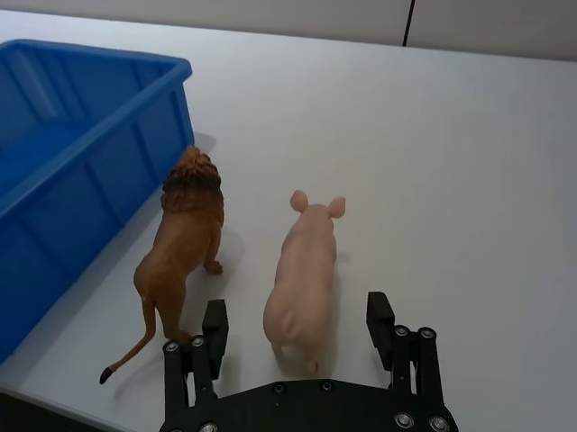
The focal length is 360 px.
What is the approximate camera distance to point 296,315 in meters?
0.148

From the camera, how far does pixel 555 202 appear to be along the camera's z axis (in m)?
0.260

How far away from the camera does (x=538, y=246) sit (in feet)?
0.763

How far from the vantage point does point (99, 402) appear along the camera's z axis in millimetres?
167

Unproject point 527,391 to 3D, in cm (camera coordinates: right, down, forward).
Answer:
(11.6, 8.5, 17.0)

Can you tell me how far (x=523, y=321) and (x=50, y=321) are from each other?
26.3 centimetres

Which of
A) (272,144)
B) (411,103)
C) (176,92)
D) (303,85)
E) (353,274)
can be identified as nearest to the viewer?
(353,274)

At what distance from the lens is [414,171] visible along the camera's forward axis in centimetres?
29.0

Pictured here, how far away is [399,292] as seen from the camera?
210 millimetres

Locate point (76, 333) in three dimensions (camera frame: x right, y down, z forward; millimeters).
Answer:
(-115, 64, 191)

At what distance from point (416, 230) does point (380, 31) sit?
1.147 feet

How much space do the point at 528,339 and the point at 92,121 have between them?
38.2 cm

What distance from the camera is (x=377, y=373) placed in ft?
0.581

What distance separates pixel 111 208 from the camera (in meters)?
0.228

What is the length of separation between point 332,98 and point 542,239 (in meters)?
0.234

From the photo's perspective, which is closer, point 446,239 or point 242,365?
point 242,365

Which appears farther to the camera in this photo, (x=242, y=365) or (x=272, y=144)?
(x=272, y=144)

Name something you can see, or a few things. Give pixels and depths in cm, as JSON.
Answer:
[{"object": "reddish-brown lion", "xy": [185, 236], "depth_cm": 17.6}, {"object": "pale pink pig", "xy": [306, 271], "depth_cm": 16.2}, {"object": "box wall", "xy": [118, 145], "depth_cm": 21.9}, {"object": "white table", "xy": [469, 162], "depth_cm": 29.6}]
